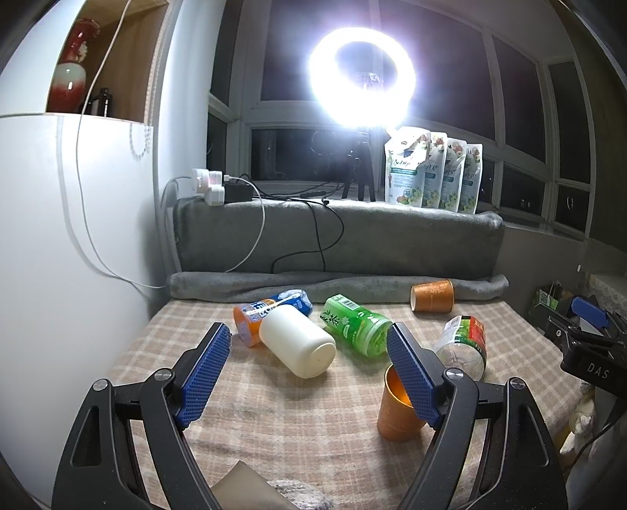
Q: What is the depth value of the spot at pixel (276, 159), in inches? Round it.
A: 47 inches
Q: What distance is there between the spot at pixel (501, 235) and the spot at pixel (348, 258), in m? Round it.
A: 0.43 metres
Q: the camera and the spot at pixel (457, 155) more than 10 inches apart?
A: yes
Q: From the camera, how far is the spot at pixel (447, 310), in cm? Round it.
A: 43 centimetres
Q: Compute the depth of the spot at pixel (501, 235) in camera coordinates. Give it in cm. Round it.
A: 49 centimetres
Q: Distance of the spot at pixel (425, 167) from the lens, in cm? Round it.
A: 56 centimetres
